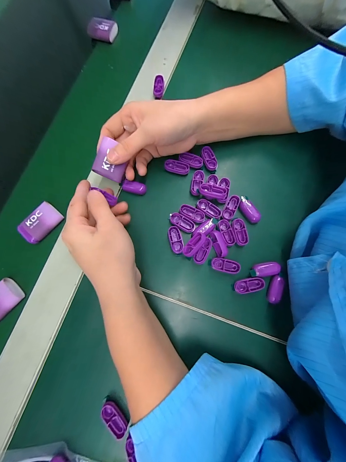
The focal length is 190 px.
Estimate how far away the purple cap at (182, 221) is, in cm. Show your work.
Edges: (169, 215), (194, 230)
True span ≈ 3.6 cm
Span in pixels = √((194 − 169)² + (230 − 215)²) = 29 px
Depth = focal length × true span / span in pixels = 190 × 3.6 / 29 = 23.6 cm
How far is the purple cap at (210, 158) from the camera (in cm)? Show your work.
Edges: (204, 146), (213, 171)
True span ≈ 3.7 cm
Span in pixels = √((213 − 204)² + (171 − 146)²) = 27 px
Depth = focal length × true span / span in pixels = 190 × 3.7 / 27 = 26.0 cm
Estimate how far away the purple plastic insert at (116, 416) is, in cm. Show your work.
Edges: (103, 402), (125, 435)
True span ≈ 4.0 cm
Span in pixels = √((125 − 103)² + (435 − 402)²) = 40 px
Depth = focal length × true span / span in pixels = 190 × 4.0 / 40 = 19.0 cm
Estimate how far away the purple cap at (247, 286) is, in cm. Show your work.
Edges: (233, 288), (265, 282)
True span ≈ 3.8 cm
Span in pixels = √((265 − 233)² + (288 − 282)²) = 33 px
Depth = focal length × true span / span in pixels = 190 × 3.8 / 33 = 21.9 cm
